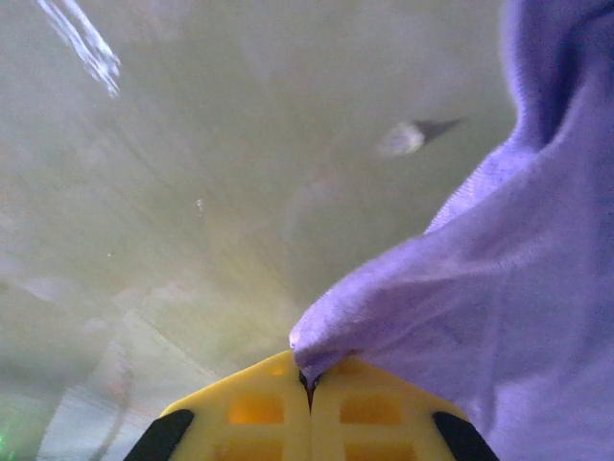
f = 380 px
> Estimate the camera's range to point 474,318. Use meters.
0.103
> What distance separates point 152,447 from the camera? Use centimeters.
5.4
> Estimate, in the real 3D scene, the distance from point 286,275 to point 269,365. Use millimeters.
20
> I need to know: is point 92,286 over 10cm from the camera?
no
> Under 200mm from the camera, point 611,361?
yes
